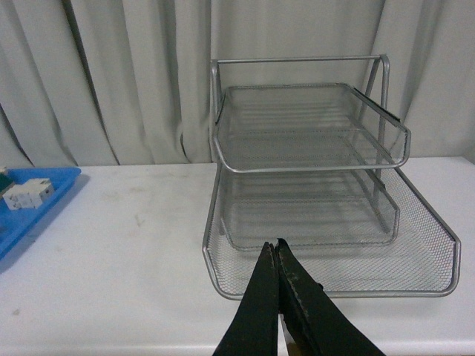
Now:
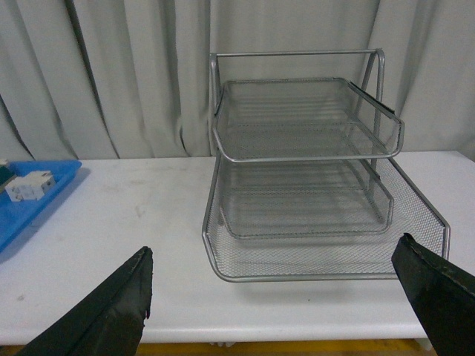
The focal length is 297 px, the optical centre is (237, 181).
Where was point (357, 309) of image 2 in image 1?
[363, 325]
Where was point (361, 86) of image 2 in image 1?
[364, 92]
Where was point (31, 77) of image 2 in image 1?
[30, 83]
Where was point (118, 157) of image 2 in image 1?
[118, 164]
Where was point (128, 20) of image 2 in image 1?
[128, 26]
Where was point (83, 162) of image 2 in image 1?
[82, 168]
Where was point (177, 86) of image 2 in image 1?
[177, 92]
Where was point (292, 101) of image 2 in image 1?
[294, 107]
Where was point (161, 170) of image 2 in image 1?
[161, 177]
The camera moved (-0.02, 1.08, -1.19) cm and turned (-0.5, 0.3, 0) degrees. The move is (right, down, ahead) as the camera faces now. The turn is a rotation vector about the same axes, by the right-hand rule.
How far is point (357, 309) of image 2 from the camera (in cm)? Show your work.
In image 1: (363, 325)
Lens distortion: small
With the camera's turn undone = (363, 325) rotated by (0.5, -0.3, 0) degrees = (361, 322)
Shift in y = 322 − 309 = 13 px
Pixels from centre = 322 − 181 = 141 px
Depth = (focal length × move down − pixels from centre × move ahead) / shift = (297 × 1.08 − 141 × (-1.19)) / 13 = (320.76 − (-167.79)) / 13 = 488.55 / 13 = 37.6 cm
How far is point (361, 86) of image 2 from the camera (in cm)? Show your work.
In image 1: (364, 92)
Lens distortion: small
With the camera's turn undone = (364, 92) rotated by (0.5, -0.3, 0) degrees = (362, 89)
Shift in y = 89 − 86 = 3 px, too small to triangulate
Depth by eye ≈ 65.0 cm
